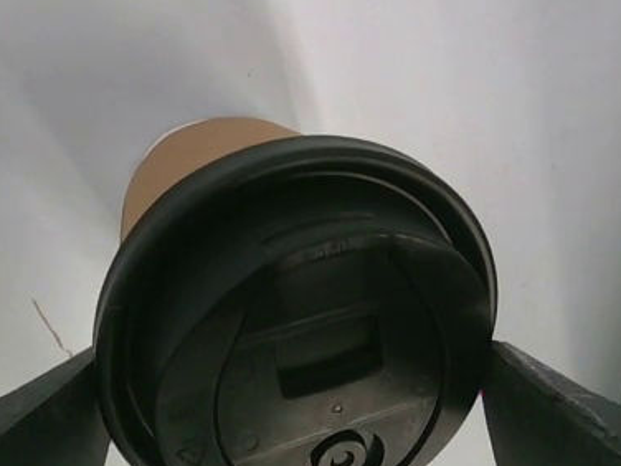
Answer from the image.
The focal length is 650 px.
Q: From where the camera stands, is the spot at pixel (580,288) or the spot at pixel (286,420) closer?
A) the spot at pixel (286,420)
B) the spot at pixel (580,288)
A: A)
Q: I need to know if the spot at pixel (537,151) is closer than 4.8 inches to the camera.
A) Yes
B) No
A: B)
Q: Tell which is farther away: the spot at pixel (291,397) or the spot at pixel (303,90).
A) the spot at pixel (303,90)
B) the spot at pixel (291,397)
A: A)
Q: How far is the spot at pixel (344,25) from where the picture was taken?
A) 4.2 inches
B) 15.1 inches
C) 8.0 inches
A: C)
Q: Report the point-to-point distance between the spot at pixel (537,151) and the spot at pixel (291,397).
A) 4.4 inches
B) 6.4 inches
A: B)
